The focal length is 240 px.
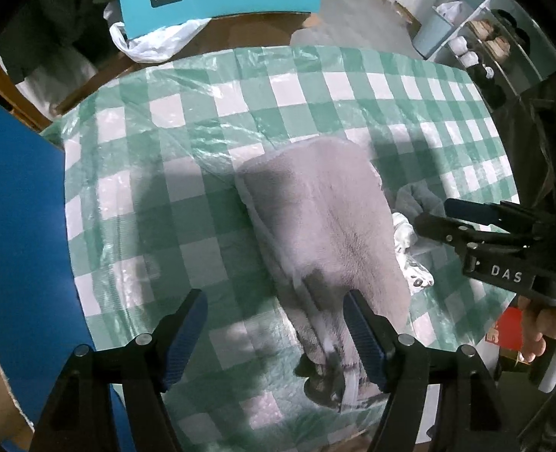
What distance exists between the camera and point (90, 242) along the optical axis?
0.472ft

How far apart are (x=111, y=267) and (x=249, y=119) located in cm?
16.8

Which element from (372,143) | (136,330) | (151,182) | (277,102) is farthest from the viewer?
(372,143)

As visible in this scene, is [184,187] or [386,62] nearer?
[184,187]

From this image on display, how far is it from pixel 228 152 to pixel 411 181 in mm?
193

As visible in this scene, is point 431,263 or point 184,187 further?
point 431,263

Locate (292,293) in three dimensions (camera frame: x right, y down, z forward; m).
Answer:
(0.010, 0.046, 0.157)

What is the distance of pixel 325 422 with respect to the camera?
15.6 centimetres

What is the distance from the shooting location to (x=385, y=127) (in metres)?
0.224

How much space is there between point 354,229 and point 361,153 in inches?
2.69

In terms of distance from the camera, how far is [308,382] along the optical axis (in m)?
0.150

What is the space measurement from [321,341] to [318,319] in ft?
0.050

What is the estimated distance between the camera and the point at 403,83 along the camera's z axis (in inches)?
9.08

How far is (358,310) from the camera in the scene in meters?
0.092

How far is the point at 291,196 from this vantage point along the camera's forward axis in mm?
163

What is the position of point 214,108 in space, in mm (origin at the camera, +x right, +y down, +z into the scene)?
(-56, -104, 184)

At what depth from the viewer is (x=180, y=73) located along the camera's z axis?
0.172m
